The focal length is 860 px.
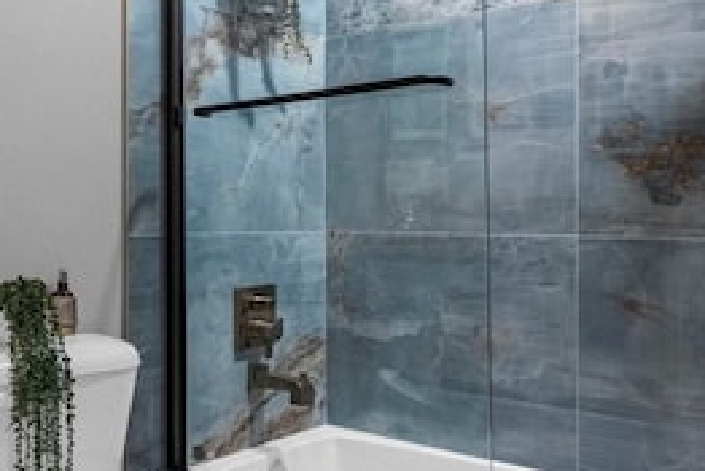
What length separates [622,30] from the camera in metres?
2.14

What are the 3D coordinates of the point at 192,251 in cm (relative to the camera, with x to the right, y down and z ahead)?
(-41, 4, 212)

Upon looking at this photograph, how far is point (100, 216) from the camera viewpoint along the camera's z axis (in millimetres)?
1920

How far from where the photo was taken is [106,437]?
1.61 metres

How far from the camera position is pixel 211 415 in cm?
212

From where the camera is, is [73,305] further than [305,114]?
No

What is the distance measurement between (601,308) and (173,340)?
1027 mm

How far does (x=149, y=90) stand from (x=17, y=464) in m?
0.98

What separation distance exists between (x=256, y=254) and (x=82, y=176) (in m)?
0.52

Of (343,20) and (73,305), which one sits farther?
(343,20)

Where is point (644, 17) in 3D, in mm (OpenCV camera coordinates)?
(649, -502, 2122)

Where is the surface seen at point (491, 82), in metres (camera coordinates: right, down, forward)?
(0.33, -0.39, 2.25)

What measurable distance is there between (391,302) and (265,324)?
324 mm

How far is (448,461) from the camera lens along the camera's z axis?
6.68ft

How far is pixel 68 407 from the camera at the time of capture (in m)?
1.48

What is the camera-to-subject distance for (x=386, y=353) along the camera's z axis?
2153 millimetres

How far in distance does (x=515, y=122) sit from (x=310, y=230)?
22.7 inches

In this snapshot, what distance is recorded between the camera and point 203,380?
2131mm

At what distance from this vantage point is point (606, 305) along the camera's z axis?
2.17 m

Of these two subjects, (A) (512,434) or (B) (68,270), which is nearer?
(B) (68,270)

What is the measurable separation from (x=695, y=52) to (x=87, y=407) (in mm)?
1527
